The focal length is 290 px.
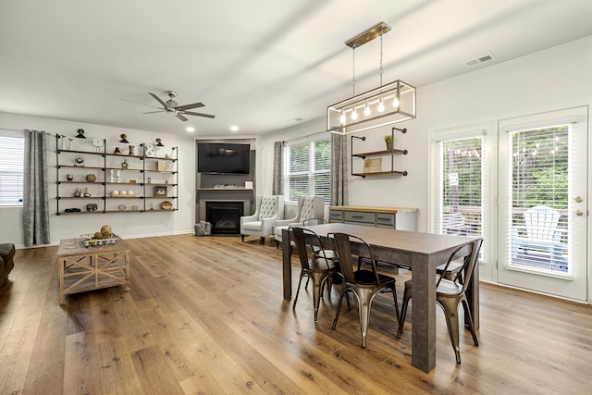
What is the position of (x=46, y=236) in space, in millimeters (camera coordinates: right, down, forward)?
(-5281, 823, 6082)

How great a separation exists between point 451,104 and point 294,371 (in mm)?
3906

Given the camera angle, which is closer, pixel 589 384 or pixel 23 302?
pixel 589 384

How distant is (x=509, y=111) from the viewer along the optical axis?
3.47m

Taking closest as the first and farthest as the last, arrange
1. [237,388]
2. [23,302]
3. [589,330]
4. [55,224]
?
[237,388] < [589,330] < [23,302] < [55,224]

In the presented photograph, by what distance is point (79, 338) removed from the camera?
2.28m

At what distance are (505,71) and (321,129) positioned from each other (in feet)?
10.9

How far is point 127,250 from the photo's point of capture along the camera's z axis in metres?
3.34

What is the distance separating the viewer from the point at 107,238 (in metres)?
3.74

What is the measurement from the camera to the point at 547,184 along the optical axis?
321 cm

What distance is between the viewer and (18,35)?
291 centimetres

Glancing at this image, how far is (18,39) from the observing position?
2.98 metres

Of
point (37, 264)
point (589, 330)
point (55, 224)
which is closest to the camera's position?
point (589, 330)

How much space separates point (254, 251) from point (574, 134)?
4.91 metres

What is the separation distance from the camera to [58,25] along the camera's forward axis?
9.02ft

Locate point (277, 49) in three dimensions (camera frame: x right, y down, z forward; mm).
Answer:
(-199, -1633, 3168)

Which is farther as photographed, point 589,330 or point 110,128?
point 110,128

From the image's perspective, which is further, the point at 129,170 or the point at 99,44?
the point at 129,170

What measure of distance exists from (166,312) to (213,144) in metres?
5.73

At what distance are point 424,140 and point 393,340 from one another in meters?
3.10

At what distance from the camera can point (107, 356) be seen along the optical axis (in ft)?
6.64

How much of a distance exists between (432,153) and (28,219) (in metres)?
7.70

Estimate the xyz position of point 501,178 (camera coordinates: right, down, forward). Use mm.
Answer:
(2534, -228, 3535)
